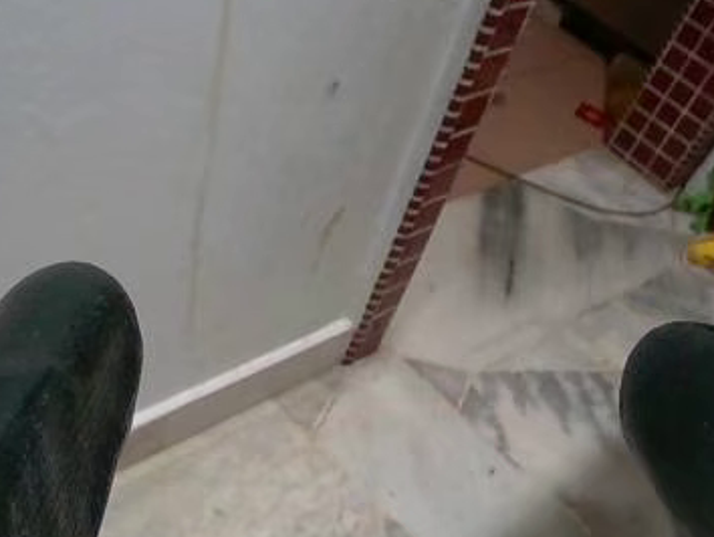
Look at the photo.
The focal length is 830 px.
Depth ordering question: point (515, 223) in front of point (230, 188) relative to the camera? no
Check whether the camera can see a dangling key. no
